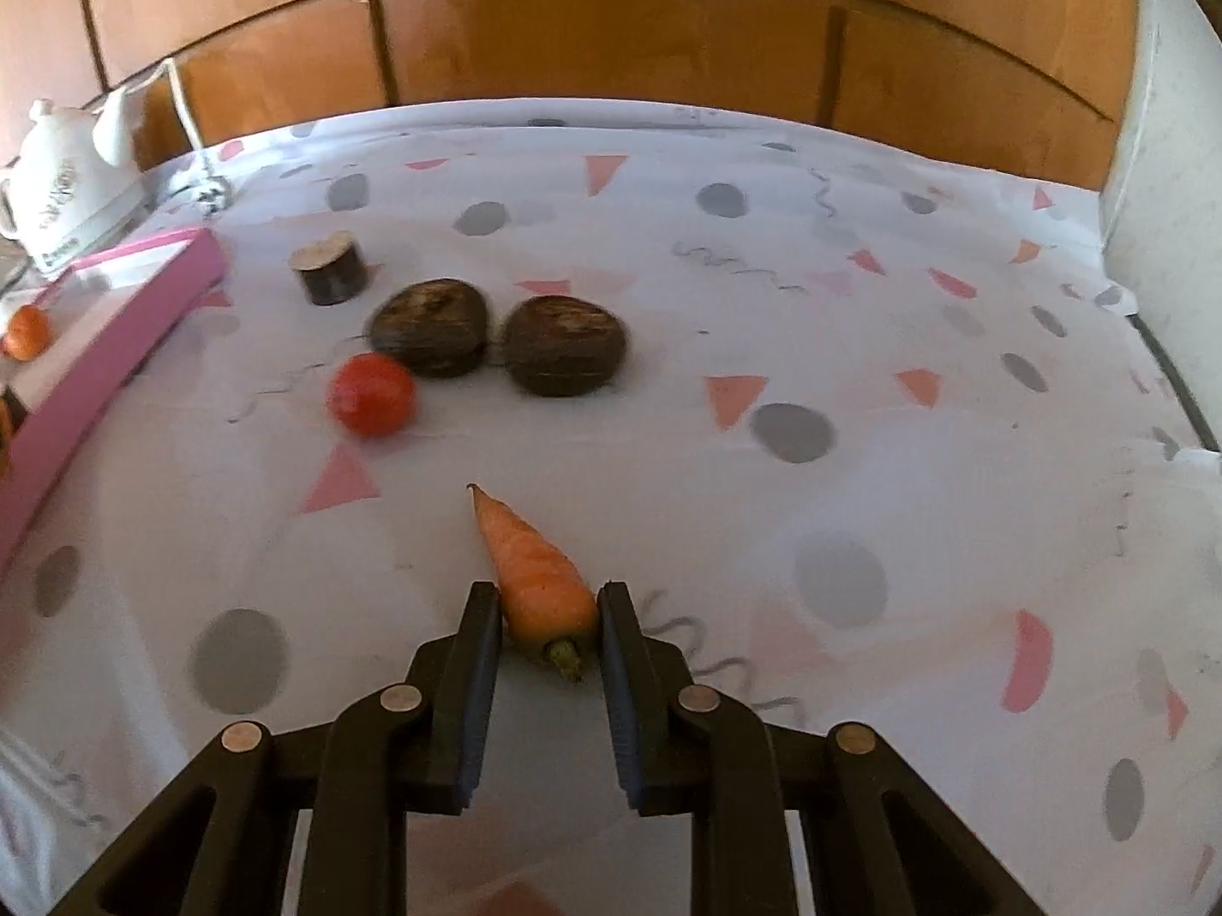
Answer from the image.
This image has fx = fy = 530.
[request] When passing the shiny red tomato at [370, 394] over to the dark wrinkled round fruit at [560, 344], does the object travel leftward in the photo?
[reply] no
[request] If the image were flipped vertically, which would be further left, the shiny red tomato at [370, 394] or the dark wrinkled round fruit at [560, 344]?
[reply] the shiny red tomato
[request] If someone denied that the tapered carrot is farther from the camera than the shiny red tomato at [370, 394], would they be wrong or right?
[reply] right
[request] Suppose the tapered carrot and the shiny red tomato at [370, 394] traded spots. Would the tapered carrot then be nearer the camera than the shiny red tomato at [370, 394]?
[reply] no
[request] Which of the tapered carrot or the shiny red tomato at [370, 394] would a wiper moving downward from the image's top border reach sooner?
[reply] the shiny red tomato
